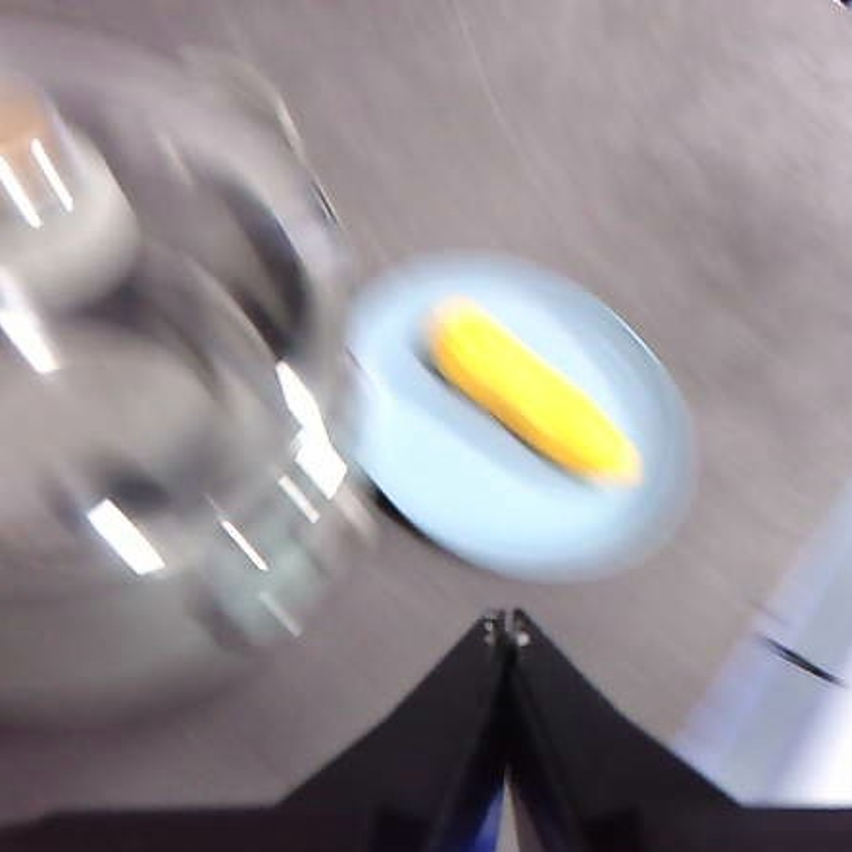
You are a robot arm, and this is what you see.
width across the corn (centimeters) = 4.5
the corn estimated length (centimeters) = 15.1
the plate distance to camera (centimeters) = 47.8
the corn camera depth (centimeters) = 49.1
